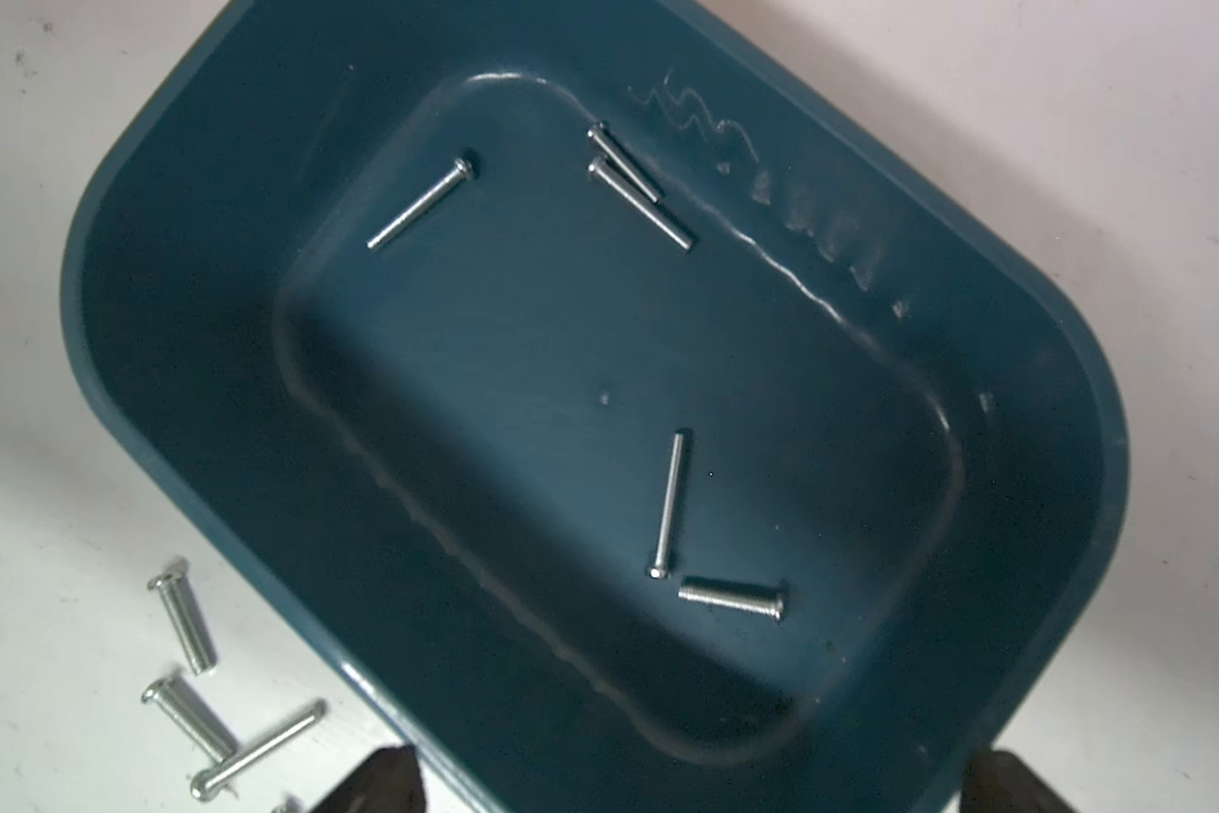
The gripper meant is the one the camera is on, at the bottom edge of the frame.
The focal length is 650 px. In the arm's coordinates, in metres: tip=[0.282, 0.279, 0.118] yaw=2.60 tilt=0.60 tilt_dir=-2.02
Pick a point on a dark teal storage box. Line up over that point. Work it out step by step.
Dark teal storage box: at (185, 362)
Going straight down, the gripper lands at: (700, 636)
Gap right in the image ~ -0.145 m
Gap up in the image ~ 0.074 m
Image right, in the arm's axes = (cos(yaw), sin(yaw)) = (cos(2.60), sin(2.60)) = (-0.857, 0.516)
Image up, in the arm's axes = (-sin(yaw), cos(yaw)) = (-0.516, -0.857)
Move = gap right * image right + gap up * image up = -0.145 * (-0.857, 0.516) + 0.074 * (-0.516, -0.857) = (0.086, -0.138) m
New position = tip + move = (0.282, 0.279) + (0.086, -0.138) = (0.368, 0.141) m
Length of the move = sqrt(0.086**2 + (-0.138)**2) = 0.163 m
Already lined up (within 0.02 m)? 0.163 >= 0.02, so no
